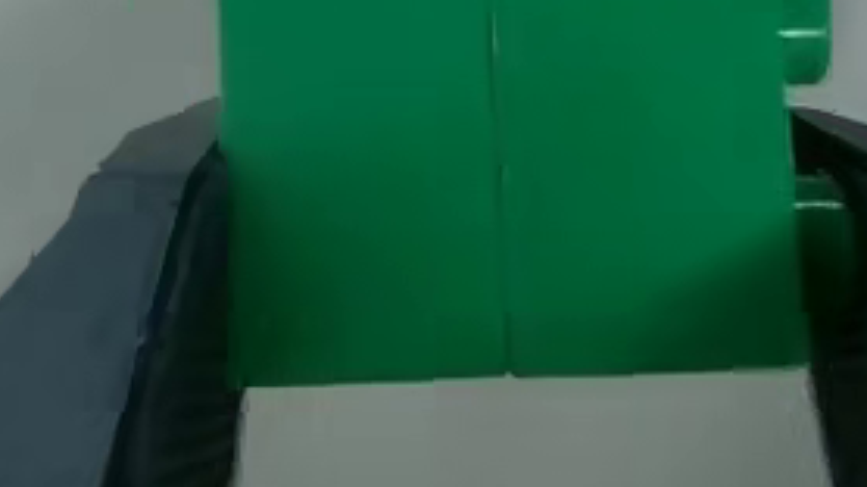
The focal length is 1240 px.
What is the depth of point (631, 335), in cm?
8.3
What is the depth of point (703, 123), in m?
0.08
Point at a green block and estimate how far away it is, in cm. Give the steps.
Pixel: (353, 23)
Edges: (224, 158), (492, 144)
Apparent size = √((492 − 224)² + (158 − 144)²) = 268 px
True size ≈ 1.9 cm
Depth = focal length × true size ÷ apparent size = 1240 × 1.9 ÷ 268 = 8.8 cm
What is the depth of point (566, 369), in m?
0.08
